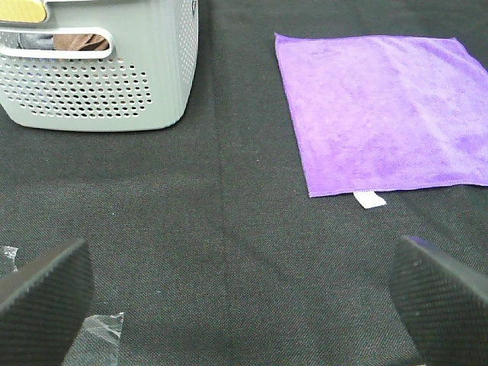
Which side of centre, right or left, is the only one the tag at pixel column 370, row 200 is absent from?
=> left
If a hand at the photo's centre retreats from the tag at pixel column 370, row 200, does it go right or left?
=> left
